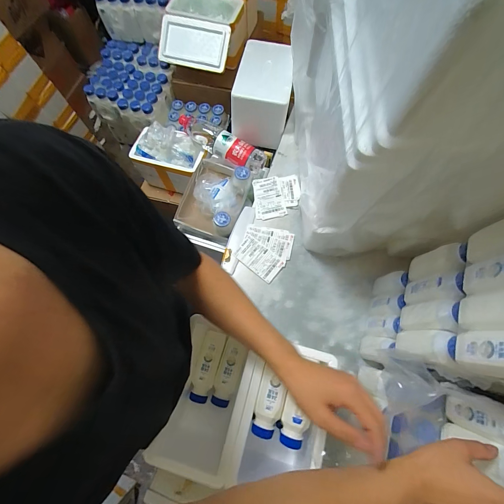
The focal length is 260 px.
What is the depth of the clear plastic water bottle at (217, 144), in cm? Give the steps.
Edge pixels: (178, 123), (265, 165)
Physical size ≈ 32.8 cm
Size in the image = sqrt((265 - 178)^2 + (165 - 123)^2) = 97 px
Depth = focal length * physical size / size in the image = 260 * 32.8 / 97 = 87.9 cm
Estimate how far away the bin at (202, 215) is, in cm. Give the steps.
Edge pixels: (231, 166), (195, 245)
Physical size ≈ 27.7 cm
Size in the image = sqrt((231 - 195)^2 + (245 - 166)^2) = 87 px
Depth = focal length * physical size / size in the image = 260 * 27.7 / 87 = 82.8 cm
